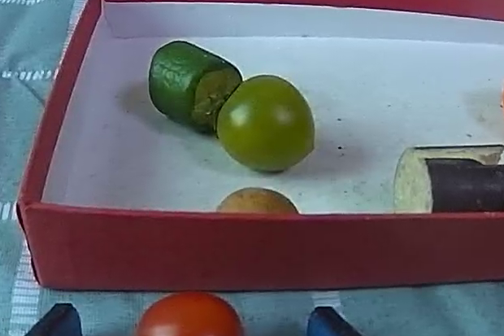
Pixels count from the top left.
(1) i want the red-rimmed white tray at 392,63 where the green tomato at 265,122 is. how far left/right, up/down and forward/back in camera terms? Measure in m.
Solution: 0.078 to the left / 0.040 down / 0.093 back
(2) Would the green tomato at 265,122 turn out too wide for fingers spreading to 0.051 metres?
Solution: no
